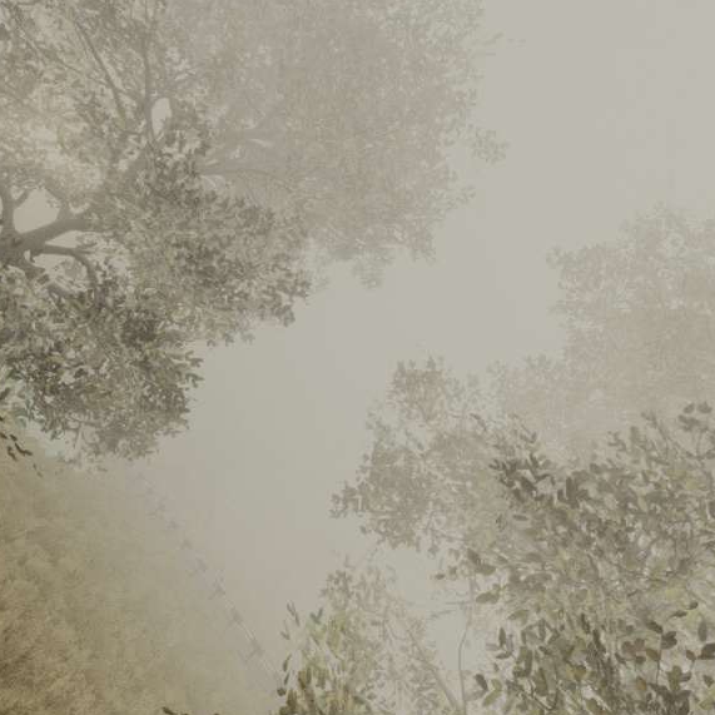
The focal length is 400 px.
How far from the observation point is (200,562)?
78.8 ft

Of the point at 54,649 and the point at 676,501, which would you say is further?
the point at 54,649

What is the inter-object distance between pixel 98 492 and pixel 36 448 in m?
2.99

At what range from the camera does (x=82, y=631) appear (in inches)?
348

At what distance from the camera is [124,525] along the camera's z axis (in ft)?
58.3

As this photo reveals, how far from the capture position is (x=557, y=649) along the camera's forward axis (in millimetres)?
3882

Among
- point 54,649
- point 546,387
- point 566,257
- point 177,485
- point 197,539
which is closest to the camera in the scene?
point 54,649

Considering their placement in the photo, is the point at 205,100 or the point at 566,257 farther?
the point at 566,257

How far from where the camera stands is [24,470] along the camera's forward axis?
43.0ft

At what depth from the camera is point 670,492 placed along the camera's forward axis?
4293mm

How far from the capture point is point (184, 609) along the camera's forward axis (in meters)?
16.6

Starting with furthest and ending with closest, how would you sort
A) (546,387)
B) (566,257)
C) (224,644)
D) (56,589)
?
(224,644)
(546,387)
(566,257)
(56,589)

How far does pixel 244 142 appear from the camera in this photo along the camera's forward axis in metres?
12.5

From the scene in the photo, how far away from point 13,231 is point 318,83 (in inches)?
320

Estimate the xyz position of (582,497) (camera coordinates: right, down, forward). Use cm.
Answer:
(258, 159, 456)

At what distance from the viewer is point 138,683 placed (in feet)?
28.4

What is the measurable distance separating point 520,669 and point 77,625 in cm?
942

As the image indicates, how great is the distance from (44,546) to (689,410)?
13709 mm

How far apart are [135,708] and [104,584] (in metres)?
5.03

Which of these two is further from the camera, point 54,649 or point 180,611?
point 180,611

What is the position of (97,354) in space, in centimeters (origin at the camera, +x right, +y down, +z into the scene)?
(-456, -6, 714)

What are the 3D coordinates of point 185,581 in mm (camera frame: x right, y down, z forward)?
(-8309, 10855, 19917)
